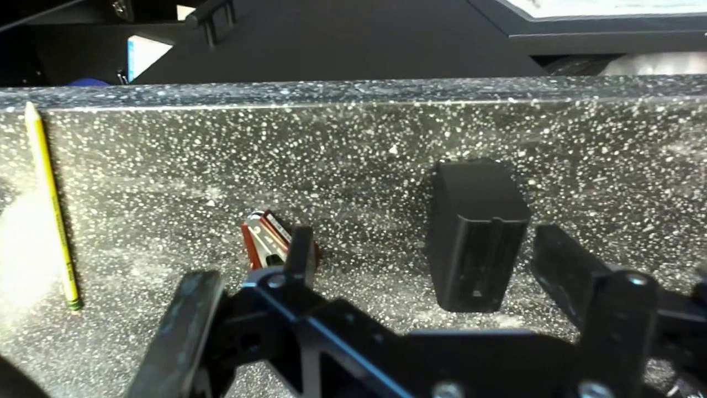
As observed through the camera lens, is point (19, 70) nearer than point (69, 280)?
No

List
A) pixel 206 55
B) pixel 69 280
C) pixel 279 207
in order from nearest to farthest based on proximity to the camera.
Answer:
pixel 279 207
pixel 69 280
pixel 206 55

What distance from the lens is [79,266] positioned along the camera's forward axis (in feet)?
0.98

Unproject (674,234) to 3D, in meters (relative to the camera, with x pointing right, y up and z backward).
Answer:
(0.214, -0.022, -0.273)

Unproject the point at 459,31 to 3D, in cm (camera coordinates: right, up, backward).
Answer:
(10.2, 16.5, -39.5)

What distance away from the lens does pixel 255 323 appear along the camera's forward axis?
11.5cm

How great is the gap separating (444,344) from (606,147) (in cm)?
20.2

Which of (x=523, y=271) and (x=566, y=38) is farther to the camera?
(x=566, y=38)

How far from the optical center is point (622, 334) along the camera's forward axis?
8.8cm

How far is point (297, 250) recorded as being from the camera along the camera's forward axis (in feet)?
0.44

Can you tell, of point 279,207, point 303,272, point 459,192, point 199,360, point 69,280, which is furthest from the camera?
point 69,280

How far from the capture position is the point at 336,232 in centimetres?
27.8

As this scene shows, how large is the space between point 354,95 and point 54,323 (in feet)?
1.04

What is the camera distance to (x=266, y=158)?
24.4cm

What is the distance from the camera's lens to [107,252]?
291 millimetres

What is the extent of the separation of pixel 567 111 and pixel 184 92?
8.67 inches

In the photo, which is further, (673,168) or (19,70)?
(19,70)

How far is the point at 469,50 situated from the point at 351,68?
108 millimetres

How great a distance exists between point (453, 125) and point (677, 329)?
144mm

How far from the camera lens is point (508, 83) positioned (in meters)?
0.23

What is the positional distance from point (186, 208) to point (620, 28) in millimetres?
432

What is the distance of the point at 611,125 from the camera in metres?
0.23

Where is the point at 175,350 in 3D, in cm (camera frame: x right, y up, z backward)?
(-3.8, -3.2, -8.6)
